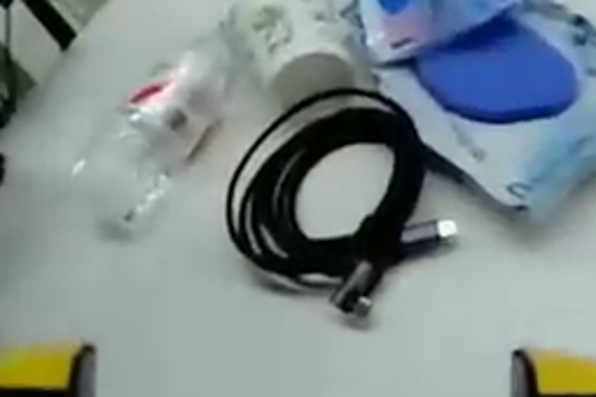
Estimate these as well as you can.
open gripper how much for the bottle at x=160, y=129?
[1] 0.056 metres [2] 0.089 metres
[1] 0.056 metres
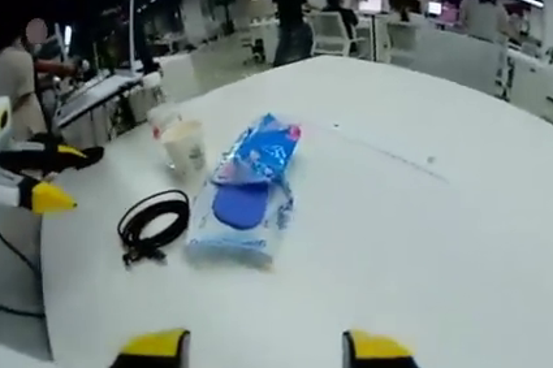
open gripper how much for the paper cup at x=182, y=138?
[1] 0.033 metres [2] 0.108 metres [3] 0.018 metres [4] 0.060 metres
[4] 0.060 metres
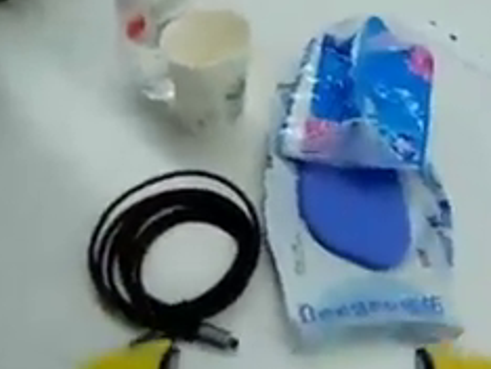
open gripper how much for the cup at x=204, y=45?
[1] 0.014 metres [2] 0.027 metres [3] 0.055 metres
[3] 0.055 metres
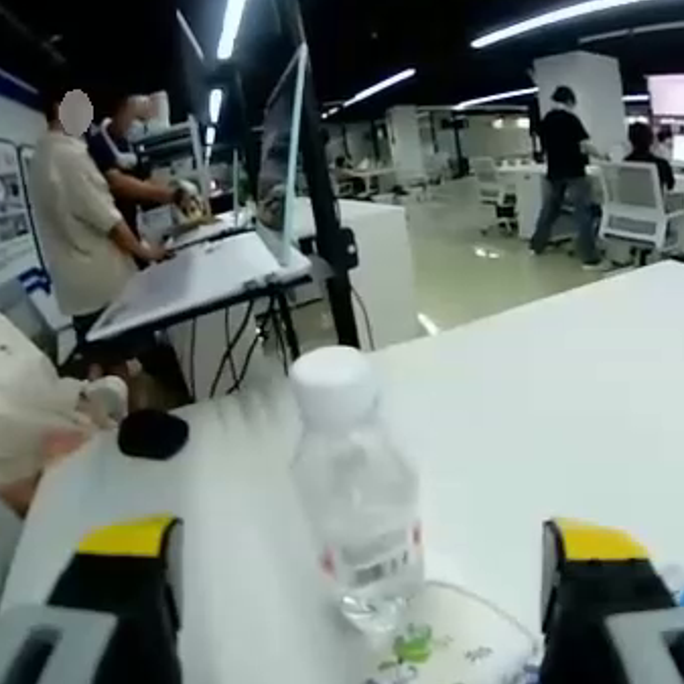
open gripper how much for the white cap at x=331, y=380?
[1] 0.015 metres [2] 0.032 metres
[2] 0.032 metres
